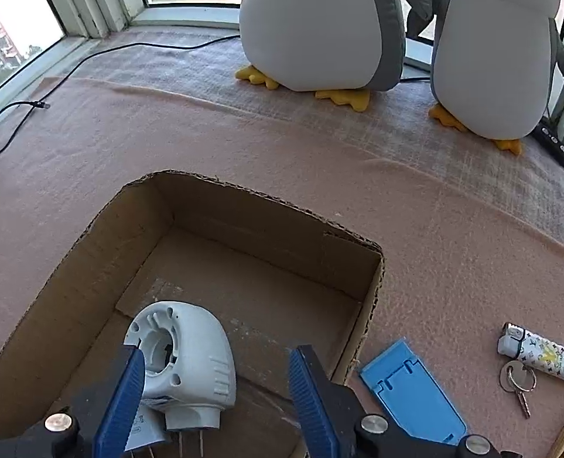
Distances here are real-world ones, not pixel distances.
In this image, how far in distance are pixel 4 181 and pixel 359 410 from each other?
1.449ft

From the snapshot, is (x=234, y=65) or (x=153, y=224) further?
(x=234, y=65)

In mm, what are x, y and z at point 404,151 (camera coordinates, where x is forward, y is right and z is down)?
(310, 113, -70)

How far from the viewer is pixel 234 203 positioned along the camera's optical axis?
0.219 meters

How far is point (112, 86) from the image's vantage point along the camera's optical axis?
41.4 centimetres

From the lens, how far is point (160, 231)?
26.0 cm

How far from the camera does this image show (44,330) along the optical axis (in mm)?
181

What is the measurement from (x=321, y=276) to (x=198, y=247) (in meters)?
0.091

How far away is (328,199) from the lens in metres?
0.282

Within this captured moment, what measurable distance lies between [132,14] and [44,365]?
59.2 cm

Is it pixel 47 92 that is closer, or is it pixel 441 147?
pixel 441 147

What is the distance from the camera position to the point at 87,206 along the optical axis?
0.297m

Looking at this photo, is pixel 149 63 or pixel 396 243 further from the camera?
pixel 149 63

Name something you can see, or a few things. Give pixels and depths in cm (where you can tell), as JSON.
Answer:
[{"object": "cardboard box", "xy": [372, 299], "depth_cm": 16.7}, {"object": "blue plastic holder", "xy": [413, 393], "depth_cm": 19.2}, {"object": "pink-covered bench", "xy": [156, 135], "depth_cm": 34.2}, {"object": "lighter", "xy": [545, 355]}]

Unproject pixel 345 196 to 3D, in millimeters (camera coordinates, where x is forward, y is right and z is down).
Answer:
(283, 51, -26)

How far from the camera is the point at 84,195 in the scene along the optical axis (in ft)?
1.001

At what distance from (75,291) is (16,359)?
0.195ft

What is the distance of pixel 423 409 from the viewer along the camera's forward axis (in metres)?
0.186
